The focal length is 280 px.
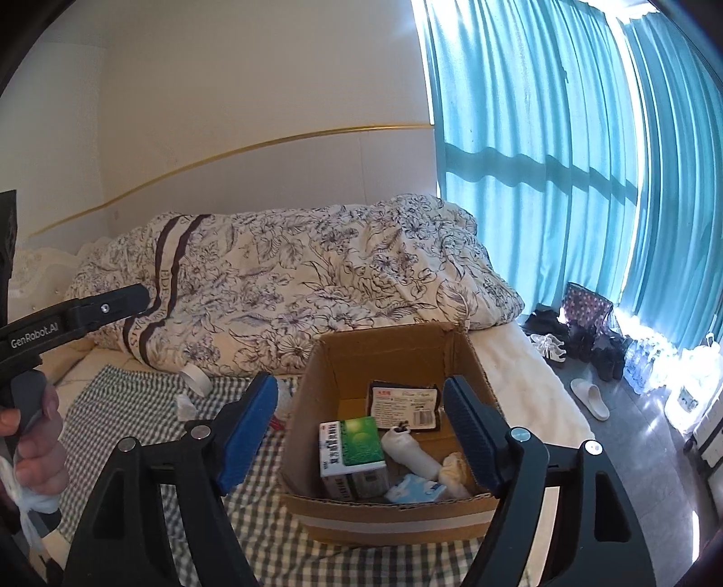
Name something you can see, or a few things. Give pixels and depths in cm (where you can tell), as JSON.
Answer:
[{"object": "cardboard box", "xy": [389, 519], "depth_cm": 18.6}, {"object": "small jar", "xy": [285, 400]}]

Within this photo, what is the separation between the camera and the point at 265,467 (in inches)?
14.68

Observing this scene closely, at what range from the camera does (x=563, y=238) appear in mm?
1264

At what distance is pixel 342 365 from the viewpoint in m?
0.442

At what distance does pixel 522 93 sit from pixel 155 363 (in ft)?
6.116

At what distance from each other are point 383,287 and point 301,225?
369 mm

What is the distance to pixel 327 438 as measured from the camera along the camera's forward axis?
1.077ft

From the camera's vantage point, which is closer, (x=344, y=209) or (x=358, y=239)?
(x=358, y=239)

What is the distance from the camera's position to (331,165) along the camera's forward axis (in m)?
1.136

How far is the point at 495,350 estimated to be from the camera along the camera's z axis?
545mm

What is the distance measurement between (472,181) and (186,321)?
1338mm

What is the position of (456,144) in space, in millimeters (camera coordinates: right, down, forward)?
(455, -760, 1124)

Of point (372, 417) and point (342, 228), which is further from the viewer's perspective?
point (342, 228)

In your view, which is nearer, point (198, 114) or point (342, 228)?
point (342, 228)

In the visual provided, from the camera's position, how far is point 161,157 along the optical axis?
43.04 inches

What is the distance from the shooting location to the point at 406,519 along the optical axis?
0.603 ft

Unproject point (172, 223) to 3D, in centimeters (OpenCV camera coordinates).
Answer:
(-71.5, -30.2, 85.3)

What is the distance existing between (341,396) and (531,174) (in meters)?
1.395
